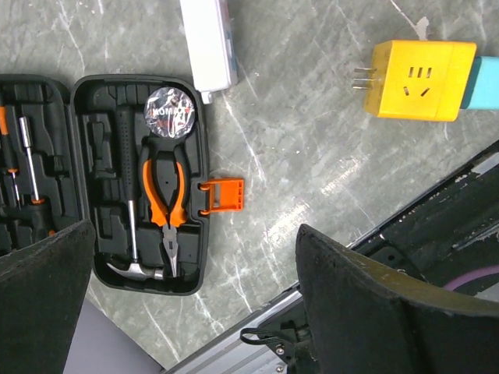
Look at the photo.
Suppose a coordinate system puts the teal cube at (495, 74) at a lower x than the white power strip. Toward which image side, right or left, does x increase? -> left
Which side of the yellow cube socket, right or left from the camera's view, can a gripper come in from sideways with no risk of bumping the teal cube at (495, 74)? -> left
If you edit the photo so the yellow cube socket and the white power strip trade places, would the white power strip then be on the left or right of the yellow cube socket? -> right
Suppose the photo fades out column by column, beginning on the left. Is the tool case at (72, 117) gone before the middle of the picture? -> yes
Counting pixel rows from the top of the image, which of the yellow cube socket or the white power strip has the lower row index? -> the white power strip
